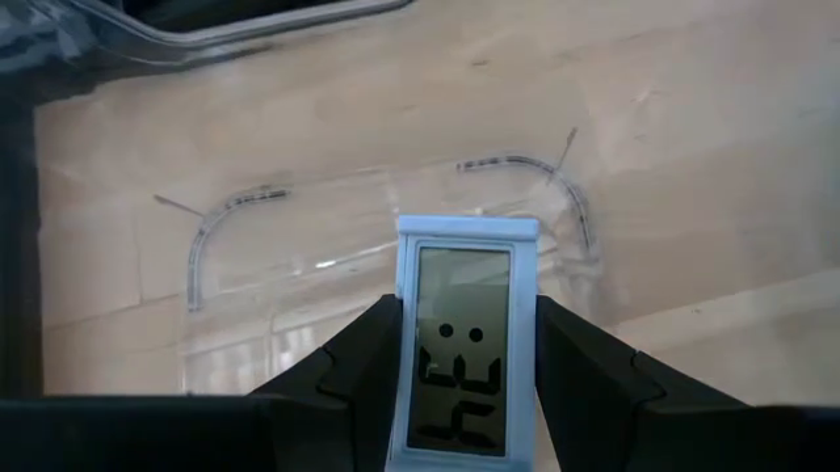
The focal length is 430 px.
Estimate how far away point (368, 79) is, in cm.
16.4
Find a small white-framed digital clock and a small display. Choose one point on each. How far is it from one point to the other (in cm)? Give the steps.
Small white-framed digital clock: pixel (465, 412), depth: about 9.1 cm
Small display: pixel (460, 375), depth: about 9.3 cm
Gap across the image: about 0.7 cm
Depth gap = 9.3 - 9.1 = 0.2 cm
Total distance = sqrt(gap across the image^2 + depth gap^2) = sqrt(0.7^2 + 0.2^2) = 0.7 cm
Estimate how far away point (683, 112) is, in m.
0.147
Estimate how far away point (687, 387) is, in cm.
6.2
